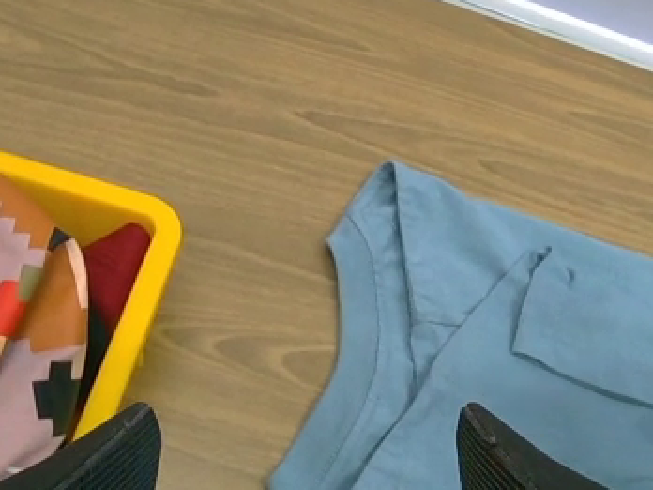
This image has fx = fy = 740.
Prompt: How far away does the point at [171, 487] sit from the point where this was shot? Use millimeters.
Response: 337 millimeters

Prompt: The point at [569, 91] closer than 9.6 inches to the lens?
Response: No

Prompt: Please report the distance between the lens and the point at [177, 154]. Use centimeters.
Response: 43.8 centimeters

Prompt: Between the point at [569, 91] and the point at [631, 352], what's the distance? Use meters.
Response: 0.209 meters

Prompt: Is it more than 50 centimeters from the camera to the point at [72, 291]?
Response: No

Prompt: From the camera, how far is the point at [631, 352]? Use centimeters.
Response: 42.0 centimeters

